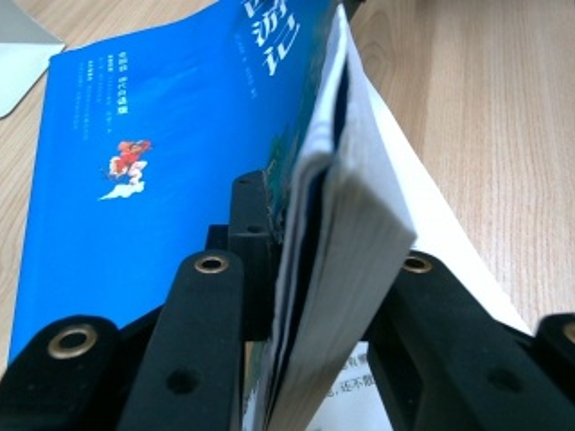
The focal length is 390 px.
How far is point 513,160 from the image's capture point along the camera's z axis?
19.4 cm

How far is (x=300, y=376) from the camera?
7.4cm

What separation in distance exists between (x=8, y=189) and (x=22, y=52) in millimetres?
142

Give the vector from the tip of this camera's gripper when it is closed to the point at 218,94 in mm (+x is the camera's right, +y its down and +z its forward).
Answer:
(-36, -61, 77)

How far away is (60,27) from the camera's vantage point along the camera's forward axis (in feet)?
1.007

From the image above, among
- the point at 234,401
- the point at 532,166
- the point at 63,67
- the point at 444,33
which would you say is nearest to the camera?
the point at 234,401

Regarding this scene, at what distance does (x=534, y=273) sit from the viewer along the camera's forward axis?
0.531 ft

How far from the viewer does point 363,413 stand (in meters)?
0.134

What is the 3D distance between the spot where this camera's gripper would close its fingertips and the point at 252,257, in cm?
3.2

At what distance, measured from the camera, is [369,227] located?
0.059 m

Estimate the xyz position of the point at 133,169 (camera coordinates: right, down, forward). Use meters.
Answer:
(-0.068, -0.020, 0.168)

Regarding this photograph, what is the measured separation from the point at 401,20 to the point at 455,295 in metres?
0.249

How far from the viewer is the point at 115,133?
18.1 centimetres

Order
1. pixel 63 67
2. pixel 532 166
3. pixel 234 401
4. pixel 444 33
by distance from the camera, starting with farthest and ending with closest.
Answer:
pixel 444 33
pixel 63 67
pixel 532 166
pixel 234 401

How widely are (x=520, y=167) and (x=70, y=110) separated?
22.3 cm

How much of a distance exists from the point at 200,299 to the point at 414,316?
0.035 metres

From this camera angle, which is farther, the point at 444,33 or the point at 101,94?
the point at 444,33

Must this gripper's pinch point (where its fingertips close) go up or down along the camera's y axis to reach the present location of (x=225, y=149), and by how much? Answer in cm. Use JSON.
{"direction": "up", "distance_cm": 3.1}

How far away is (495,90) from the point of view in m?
0.222

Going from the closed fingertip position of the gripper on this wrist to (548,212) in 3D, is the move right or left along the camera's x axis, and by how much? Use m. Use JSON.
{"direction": "right", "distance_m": 0.112}

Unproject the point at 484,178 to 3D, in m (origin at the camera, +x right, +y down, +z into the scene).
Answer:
(0.092, -0.017, 0.190)

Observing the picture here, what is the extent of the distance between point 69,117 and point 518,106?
23.4 centimetres

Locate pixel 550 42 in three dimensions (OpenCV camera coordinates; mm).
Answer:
(156, -103, 242)

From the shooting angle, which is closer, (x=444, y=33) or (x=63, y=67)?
(x=63, y=67)

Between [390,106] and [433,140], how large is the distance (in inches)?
1.30

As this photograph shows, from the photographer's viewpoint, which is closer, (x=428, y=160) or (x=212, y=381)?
(x=212, y=381)

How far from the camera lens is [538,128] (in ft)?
0.672
